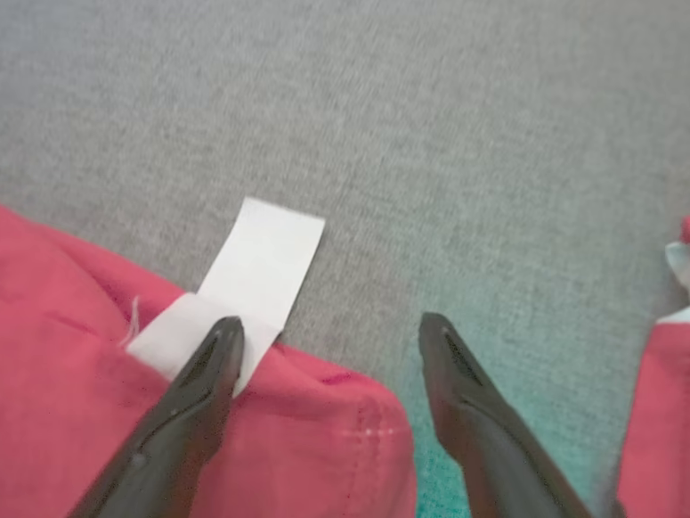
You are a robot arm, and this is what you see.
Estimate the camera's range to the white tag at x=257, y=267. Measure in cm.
12.1 centimetres
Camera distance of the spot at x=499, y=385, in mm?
111 millimetres
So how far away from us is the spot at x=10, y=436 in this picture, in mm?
90 millimetres
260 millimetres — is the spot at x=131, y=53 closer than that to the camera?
yes
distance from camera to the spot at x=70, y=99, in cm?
14.9 centimetres
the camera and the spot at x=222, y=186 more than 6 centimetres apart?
yes
